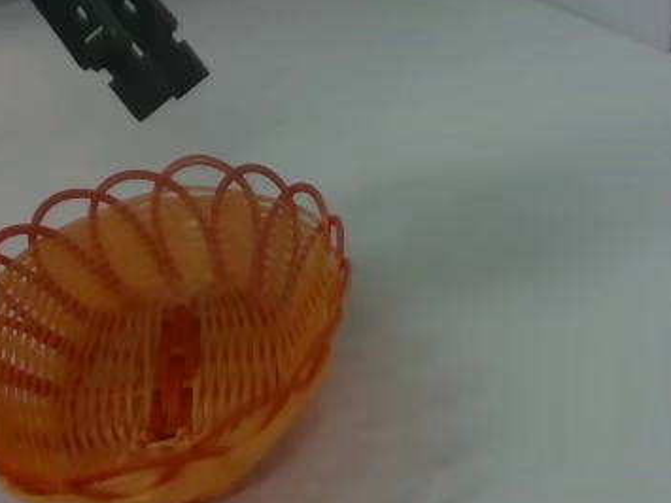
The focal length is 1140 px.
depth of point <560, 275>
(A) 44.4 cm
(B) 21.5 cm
A
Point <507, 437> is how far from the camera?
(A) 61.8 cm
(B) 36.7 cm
B
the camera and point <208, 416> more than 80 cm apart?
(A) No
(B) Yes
A
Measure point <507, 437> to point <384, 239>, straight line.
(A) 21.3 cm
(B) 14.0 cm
B
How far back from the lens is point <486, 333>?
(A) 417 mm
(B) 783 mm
A
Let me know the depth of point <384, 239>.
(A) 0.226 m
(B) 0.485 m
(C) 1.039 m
B
